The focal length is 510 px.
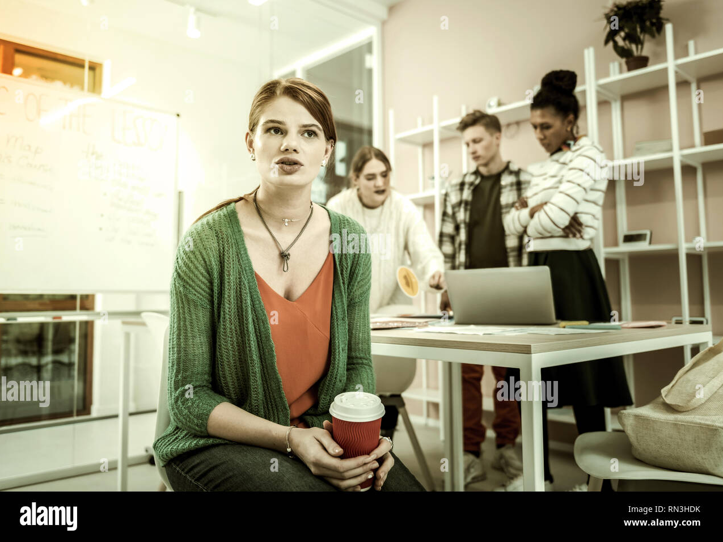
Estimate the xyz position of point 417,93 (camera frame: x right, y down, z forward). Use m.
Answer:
(0.39, -1.25, 3.60)

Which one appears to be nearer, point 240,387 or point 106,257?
point 240,387

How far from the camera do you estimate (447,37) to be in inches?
131

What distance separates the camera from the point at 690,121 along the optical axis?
2.20m

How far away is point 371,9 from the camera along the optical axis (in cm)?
378

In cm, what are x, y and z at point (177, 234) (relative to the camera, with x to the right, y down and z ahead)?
(-97, -19, 268)

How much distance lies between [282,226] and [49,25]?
2006mm

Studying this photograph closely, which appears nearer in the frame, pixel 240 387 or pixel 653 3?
pixel 240 387

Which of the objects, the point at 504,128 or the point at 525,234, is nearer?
the point at 525,234

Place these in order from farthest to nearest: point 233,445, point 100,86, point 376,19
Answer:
point 376,19 → point 100,86 → point 233,445

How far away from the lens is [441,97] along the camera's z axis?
337cm

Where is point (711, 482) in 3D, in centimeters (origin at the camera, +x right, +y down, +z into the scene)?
(59, 35, 86)

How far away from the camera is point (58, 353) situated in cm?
234

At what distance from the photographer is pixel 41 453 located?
2229 mm

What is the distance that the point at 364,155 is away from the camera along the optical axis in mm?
2236

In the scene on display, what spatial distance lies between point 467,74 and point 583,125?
35.1 inches

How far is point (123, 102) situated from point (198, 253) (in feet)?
6.36

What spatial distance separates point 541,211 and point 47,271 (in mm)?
2071

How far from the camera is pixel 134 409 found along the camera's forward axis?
2.59m

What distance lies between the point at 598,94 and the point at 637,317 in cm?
108

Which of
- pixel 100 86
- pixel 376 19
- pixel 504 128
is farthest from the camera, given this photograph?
pixel 376 19

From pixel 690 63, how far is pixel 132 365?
115 inches
